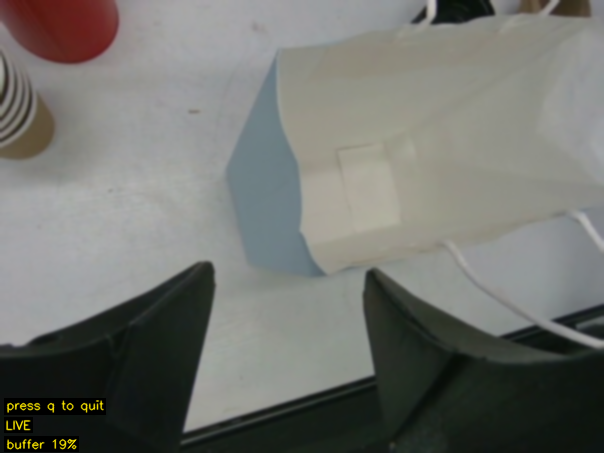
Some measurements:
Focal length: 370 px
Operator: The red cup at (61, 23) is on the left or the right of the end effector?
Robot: Left.
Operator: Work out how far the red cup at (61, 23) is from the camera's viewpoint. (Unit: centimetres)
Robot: ~31.6 centimeters.
